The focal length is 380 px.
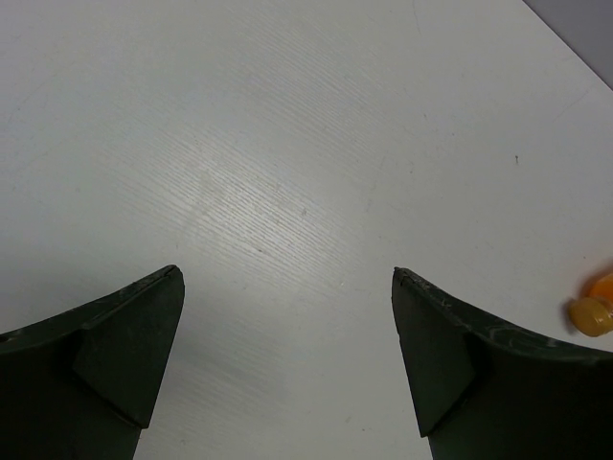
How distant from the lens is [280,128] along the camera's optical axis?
0.328 m

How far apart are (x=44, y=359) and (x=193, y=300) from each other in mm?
232

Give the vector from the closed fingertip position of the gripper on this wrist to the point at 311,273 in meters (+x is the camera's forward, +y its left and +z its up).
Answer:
(0.181, -0.016, -0.018)

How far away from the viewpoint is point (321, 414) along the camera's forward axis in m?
0.328

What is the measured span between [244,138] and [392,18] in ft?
0.652

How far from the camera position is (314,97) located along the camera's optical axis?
13.36 inches

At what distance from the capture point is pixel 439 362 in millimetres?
97

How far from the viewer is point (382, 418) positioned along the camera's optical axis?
1.137ft

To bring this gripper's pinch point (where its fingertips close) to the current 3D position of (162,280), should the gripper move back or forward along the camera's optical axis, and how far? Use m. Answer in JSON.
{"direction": "back", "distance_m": 0.022}

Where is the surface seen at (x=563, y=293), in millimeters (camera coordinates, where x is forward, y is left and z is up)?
(428, -304, -69)

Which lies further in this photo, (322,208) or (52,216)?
(322,208)

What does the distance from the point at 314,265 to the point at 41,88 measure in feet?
0.818

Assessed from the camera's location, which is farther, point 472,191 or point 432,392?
point 472,191

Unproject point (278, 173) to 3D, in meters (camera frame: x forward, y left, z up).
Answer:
(0.325, 0.018, 0.051)

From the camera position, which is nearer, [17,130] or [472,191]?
[17,130]

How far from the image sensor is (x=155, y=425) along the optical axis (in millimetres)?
285

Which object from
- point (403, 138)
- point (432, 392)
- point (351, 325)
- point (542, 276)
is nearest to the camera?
point (432, 392)

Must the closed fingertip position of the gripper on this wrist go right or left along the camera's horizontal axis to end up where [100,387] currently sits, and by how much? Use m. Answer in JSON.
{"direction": "left", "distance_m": 0.043}

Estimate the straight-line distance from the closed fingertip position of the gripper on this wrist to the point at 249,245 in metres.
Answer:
0.169

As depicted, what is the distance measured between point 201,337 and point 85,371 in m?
0.223

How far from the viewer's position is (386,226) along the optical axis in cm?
35.7

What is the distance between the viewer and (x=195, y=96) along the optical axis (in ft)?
1.003

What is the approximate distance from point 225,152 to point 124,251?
0.111 meters

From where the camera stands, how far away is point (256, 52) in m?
0.324

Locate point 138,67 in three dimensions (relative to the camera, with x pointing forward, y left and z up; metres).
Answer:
(0.292, 0.126, 0.130)

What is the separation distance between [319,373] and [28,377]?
11.31 inches

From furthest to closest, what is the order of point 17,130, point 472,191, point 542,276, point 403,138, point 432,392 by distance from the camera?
point 542,276, point 472,191, point 403,138, point 17,130, point 432,392
